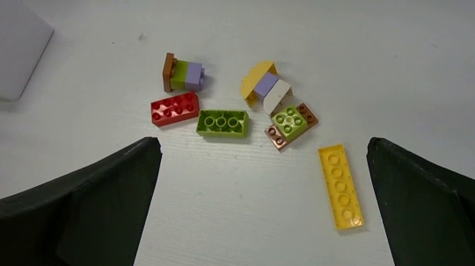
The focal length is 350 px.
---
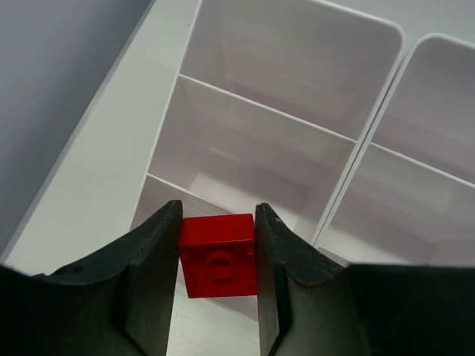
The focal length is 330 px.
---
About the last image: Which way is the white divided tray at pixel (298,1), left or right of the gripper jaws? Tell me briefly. Should be right.
